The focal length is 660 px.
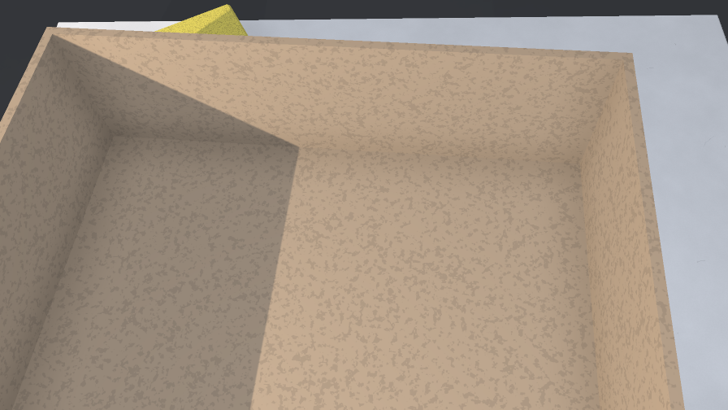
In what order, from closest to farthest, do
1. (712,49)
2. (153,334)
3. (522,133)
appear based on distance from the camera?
(153,334) → (522,133) → (712,49)

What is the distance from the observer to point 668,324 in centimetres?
33.2

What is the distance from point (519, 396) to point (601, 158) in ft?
0.569

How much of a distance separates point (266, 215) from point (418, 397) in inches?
7.12

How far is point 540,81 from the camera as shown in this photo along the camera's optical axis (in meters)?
0.450

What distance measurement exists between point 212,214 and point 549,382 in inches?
10.89

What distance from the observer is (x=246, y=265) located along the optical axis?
490 mm

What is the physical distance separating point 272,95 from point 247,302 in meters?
0.153

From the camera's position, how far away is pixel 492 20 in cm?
61.6

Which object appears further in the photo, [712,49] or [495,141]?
[712,49]

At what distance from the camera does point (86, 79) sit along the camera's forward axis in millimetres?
498

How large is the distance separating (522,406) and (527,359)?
0.106 feet

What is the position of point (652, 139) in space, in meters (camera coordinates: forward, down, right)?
(0.538, -0.053, 0.236)

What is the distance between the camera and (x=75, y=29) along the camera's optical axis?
460 mm

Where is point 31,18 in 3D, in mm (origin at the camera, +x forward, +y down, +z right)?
(1522, -431, -769)

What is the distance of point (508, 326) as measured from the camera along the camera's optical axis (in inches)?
17.99

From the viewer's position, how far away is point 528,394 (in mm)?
432

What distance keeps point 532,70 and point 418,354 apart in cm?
20.7

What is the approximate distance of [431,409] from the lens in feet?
1.410

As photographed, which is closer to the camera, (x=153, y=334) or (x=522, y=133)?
(x=153, y=334)

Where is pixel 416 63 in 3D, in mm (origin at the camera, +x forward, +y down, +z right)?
(448, -96, 36)

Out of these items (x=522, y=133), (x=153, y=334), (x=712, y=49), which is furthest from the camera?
(x=712, y=49)

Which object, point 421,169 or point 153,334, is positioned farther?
point 421,169
